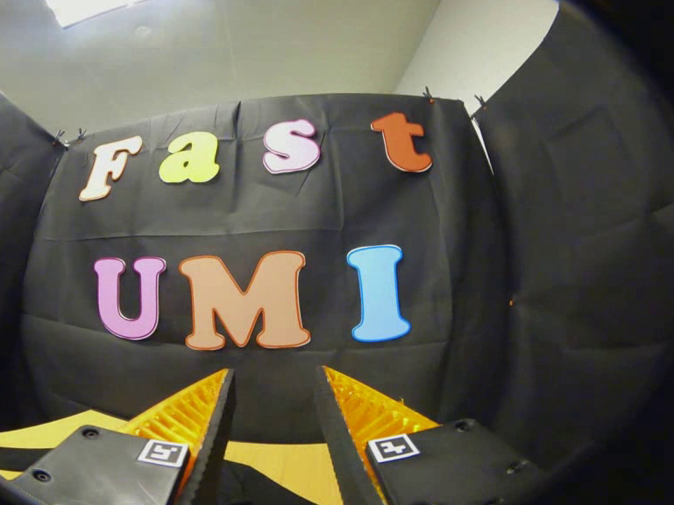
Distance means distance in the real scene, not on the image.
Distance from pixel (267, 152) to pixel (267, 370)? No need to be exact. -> 821 mm.
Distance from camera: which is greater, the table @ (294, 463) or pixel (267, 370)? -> Pixel (267, 370).
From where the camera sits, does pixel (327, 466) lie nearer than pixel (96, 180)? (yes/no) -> Yes.
